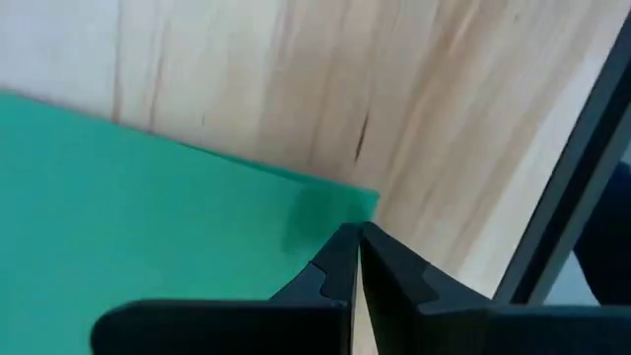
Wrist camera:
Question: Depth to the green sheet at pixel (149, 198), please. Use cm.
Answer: 11.0 cm

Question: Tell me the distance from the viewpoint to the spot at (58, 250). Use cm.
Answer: 11.5 cm

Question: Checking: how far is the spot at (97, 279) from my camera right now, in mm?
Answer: 119 mm

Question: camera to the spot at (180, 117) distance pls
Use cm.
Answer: 10.6 cm

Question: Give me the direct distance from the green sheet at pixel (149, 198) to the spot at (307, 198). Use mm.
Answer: 54 mm

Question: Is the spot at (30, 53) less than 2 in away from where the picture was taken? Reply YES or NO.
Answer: NO

